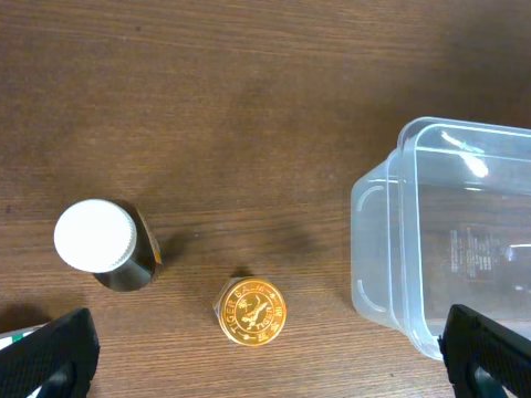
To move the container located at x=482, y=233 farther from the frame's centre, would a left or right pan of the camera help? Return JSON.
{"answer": "left"}
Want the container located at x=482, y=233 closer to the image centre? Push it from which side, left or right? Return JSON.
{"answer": "right"}
